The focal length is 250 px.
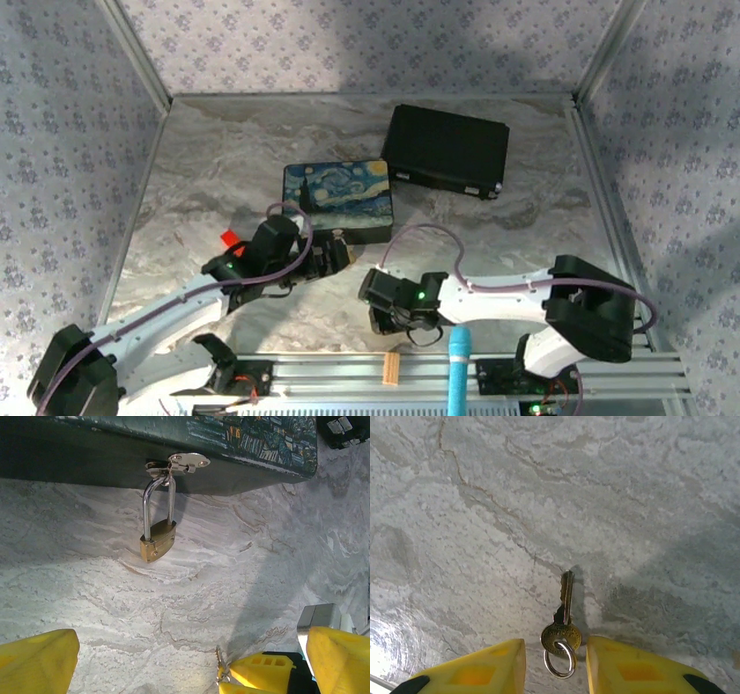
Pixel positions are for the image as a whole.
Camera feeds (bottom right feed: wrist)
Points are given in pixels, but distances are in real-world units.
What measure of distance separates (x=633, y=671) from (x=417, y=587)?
98 mm

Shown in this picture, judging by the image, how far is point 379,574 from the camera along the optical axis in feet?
0.39

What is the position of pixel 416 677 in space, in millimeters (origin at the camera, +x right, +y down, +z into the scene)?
(-36, 32, 64)

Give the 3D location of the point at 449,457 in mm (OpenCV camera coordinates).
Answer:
(-42, -39, 98)

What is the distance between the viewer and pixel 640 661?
0.233 feet

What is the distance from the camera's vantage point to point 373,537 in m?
0.12

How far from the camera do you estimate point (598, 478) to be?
0.09m

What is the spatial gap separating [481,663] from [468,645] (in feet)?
0.15

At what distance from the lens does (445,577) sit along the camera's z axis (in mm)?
109

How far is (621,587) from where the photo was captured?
0.09 metres

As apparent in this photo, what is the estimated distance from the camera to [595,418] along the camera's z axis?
0.267 feet

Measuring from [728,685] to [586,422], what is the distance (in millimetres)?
103

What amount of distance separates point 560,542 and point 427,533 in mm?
60

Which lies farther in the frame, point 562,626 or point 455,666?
point 562,626

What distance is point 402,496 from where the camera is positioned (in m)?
0.11

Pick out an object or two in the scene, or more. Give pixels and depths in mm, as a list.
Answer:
- grey marbled table (617, 479): 83 mm
- small silvery key (566, 603): 94 mm

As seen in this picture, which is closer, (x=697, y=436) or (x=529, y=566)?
(x=697, y=436)

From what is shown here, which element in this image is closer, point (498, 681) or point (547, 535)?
point (498, 681)
